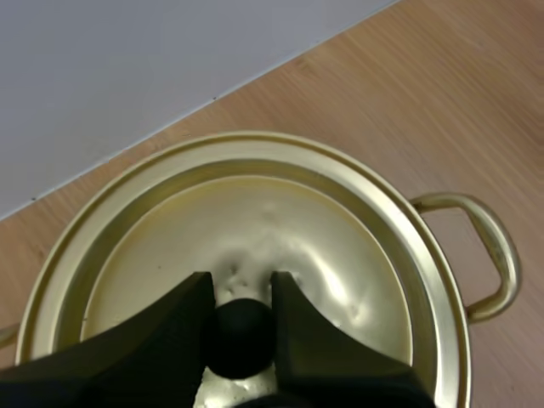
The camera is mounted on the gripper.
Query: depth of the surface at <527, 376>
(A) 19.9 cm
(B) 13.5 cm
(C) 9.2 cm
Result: A
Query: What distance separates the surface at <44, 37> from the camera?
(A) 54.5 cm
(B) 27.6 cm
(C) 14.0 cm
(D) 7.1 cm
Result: C
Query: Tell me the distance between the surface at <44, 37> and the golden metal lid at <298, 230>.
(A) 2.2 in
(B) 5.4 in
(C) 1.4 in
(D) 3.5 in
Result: B
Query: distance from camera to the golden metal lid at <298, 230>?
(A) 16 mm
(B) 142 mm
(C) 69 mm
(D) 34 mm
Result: B
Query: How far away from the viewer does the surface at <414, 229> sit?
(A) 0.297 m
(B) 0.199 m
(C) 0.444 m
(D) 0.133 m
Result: D
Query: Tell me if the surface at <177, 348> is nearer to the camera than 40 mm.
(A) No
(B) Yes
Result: A
